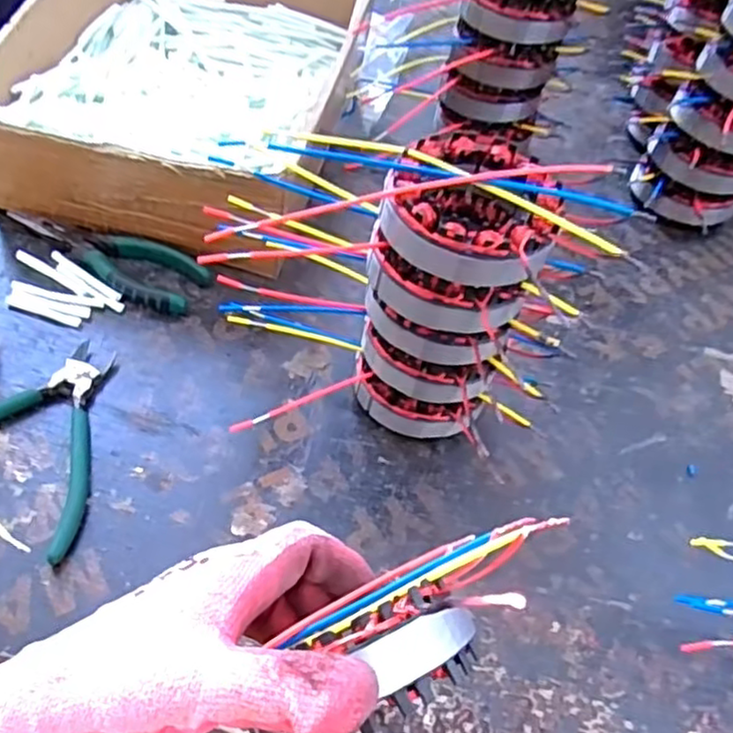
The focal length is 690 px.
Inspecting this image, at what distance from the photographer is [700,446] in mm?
487

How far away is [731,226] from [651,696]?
438mm

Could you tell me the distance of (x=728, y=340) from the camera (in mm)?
560

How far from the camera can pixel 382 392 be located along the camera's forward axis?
437mm

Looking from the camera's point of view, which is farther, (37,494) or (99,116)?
(99,116)

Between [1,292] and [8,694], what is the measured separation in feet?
1.108

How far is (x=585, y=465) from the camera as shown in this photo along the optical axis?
0.462 m

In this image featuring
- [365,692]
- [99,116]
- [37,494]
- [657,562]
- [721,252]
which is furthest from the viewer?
[721,252]

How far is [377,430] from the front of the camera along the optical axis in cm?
45.2

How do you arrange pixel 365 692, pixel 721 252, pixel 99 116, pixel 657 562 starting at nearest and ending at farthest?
pixel 365 692 → pixel 657 562 → pixel 99 116 → pixel 721 252

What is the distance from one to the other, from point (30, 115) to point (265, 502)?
0.329 m

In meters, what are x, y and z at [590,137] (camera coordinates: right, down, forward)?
(0.205, -0.209, 0.713)

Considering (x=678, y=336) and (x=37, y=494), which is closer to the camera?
(x=37, y=494)

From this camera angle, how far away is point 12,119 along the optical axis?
48.4 centimetres

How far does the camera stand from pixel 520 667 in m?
0.367

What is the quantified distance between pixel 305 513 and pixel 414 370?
4.15 inches

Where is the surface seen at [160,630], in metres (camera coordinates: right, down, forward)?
(-0.071, 0.091, 0.221)

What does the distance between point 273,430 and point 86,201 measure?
0.220 metres

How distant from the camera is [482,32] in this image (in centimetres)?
57.9

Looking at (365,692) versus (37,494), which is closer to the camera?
(365,692)

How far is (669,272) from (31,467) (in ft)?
1.667

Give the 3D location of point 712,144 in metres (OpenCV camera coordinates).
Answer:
(0.250, -0.158, 0.572)

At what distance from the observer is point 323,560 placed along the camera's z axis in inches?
10.80
